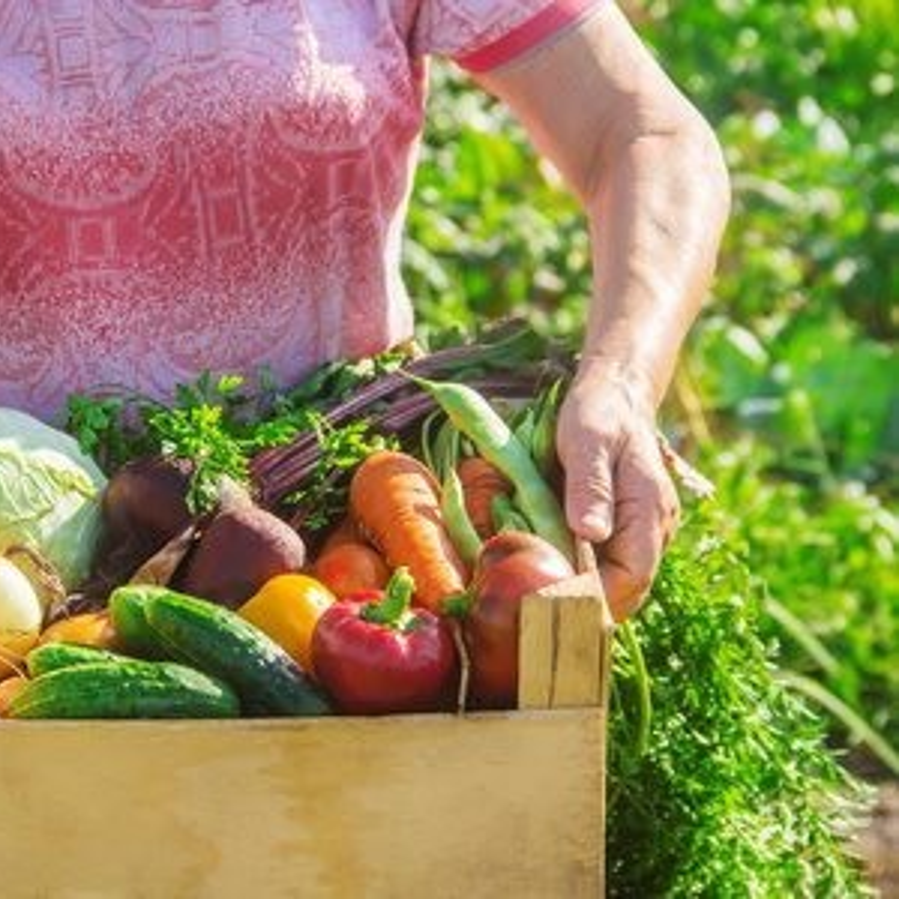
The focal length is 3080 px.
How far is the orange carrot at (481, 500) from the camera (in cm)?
155.8
